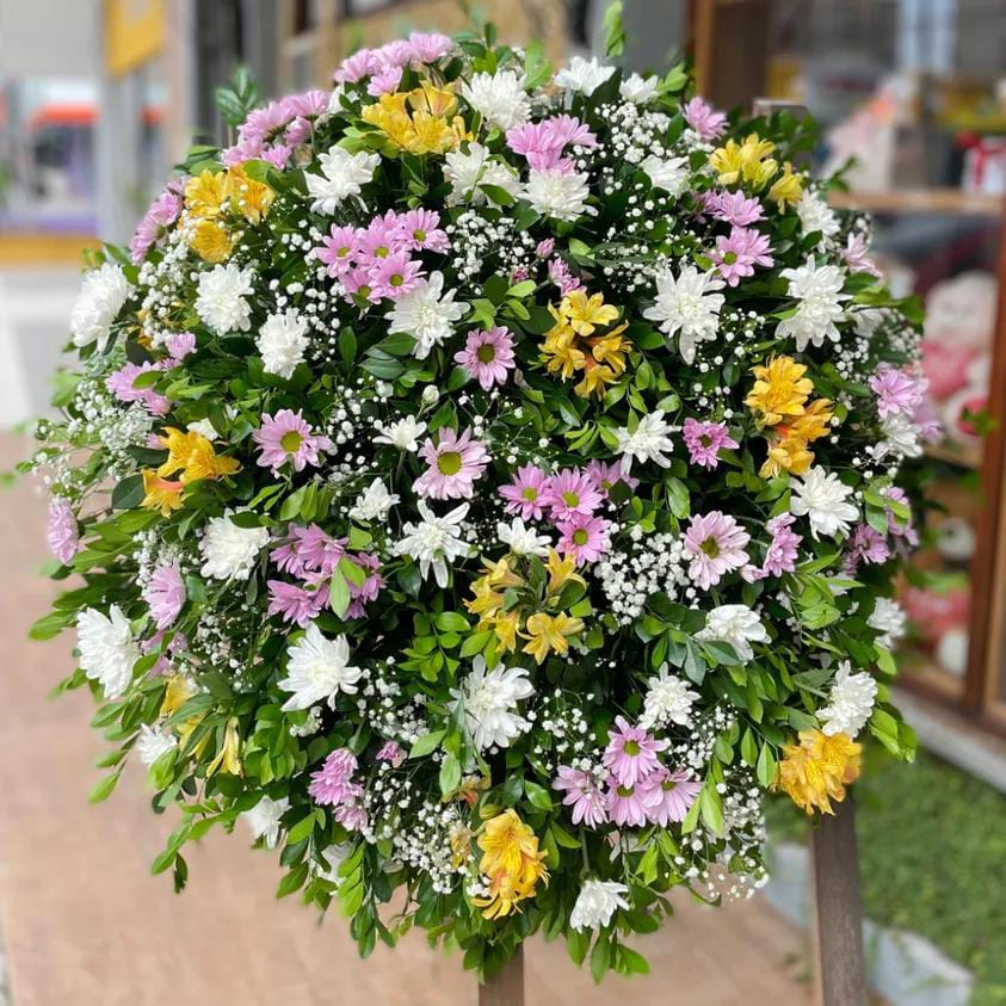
the white chrysanthemum near (687, 307) width (real) ... 7 cm
the white gypsophila cluster near (642, 573) breadth ... 8 cm
distance between the white gypsophila cluster near (642, 573) and the yellow alstroemeria near (819, 770) ... 22 cm
required jaw opening for the yellow alstroemeria near (819, 770) ... 7 cm
width of the pink chrysanthemum near (289, 442) ... 6 cm
